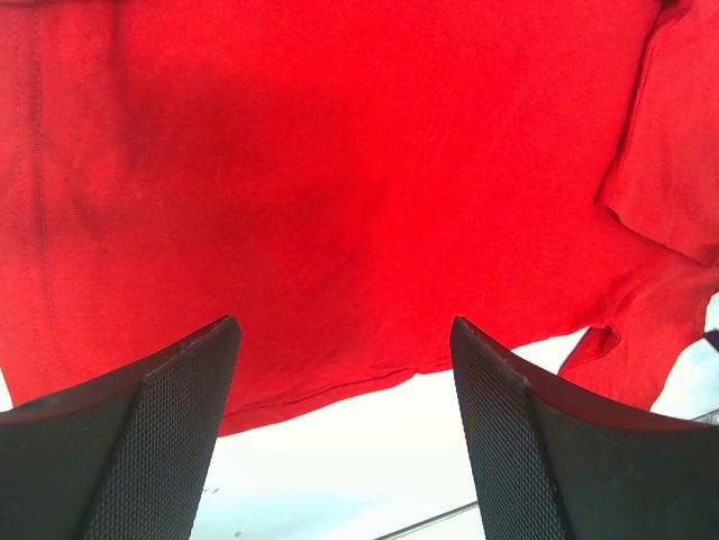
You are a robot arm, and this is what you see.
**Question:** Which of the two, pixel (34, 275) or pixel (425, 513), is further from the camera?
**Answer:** Pixel (425, 513), by depth.

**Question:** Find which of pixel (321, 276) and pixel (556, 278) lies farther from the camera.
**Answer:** Pixel (556, 278), by depth.

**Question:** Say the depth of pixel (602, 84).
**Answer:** Somewhere near 0.272 metres.

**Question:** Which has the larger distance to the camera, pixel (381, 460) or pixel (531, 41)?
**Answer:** I'd go with pixel (381, 460).

